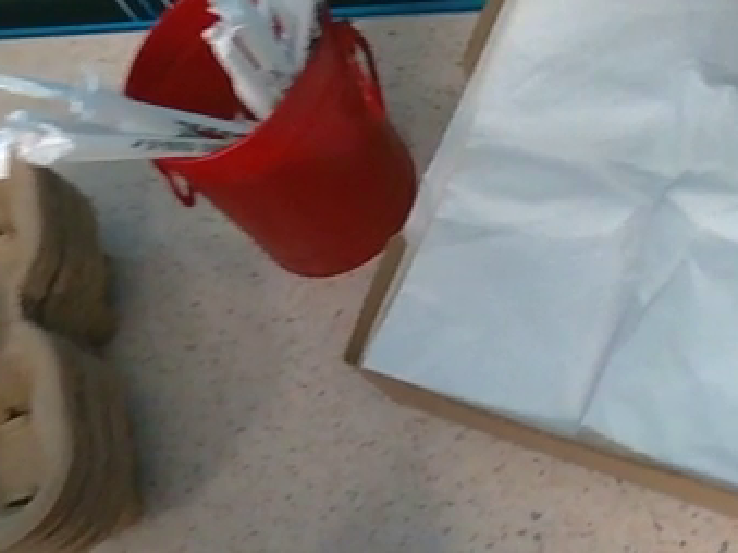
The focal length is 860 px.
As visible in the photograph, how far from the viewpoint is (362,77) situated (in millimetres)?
371

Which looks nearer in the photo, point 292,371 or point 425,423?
point 425,423

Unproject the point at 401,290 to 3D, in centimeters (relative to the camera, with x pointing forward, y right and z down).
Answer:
(35.4, 1.3, 0.6)

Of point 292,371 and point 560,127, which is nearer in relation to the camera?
point 560,127

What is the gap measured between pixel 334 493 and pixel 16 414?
0.16 m

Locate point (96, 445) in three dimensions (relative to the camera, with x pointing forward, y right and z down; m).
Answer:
(0.363, -0.118, 0.073)

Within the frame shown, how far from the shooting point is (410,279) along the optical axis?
35.6 centimetres

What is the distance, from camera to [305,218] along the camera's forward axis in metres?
0.39

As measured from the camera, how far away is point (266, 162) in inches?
13.72

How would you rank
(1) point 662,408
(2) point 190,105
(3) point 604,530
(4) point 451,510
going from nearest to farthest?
1. (1) point 662,408
2. (3) point 604,530
3. (4) point 451,510
4. (2) point 190,105

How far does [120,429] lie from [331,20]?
0.660 ft

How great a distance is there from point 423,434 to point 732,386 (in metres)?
0.14

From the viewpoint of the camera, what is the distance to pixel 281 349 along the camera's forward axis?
42.7 centimetres

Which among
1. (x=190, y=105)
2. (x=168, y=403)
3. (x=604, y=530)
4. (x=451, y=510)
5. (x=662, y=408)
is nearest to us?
(x=662, y=408)

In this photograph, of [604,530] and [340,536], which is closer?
[604,530]

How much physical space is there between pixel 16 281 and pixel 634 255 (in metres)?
0.27

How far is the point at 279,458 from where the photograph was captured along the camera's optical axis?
40.2 cm

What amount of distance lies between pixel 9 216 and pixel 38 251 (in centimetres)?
7.1

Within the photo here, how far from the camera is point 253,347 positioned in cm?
43.4

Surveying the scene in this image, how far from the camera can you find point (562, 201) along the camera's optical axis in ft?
1.15

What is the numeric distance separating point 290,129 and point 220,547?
0.20 meters

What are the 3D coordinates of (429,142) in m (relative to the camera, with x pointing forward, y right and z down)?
(0.442, 0.031, -0.067)

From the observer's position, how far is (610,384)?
0.30 meters
